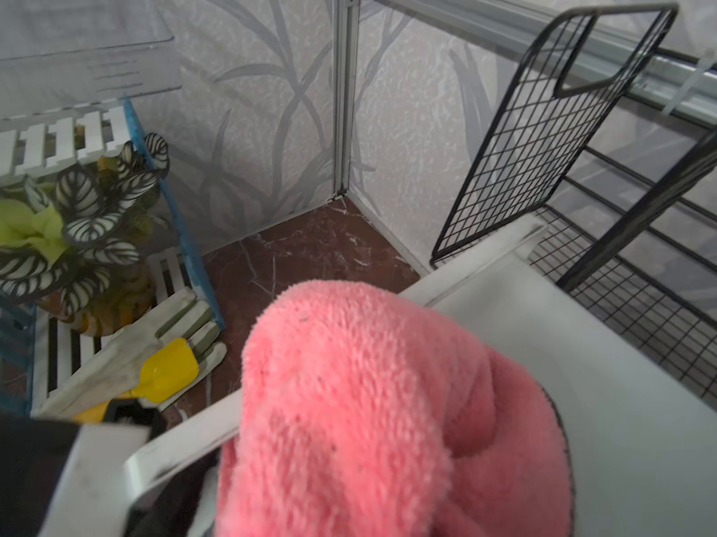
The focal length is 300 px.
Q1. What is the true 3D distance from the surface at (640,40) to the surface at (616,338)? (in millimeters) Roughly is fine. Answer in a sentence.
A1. The distance from the surface at (640,40) to the surface at (616,338) is 230 millimetres.

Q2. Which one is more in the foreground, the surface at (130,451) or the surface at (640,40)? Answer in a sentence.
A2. Looking at the surface at (130,451) and the surface at (640,40), what sits nearer the lens is the surface at (130,451).

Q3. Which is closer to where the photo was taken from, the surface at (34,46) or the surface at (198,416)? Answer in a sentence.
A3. When the surface at (34,46) and the surface at (198,416) are compared by distance to the camera, the closer is the surface at (198,416).

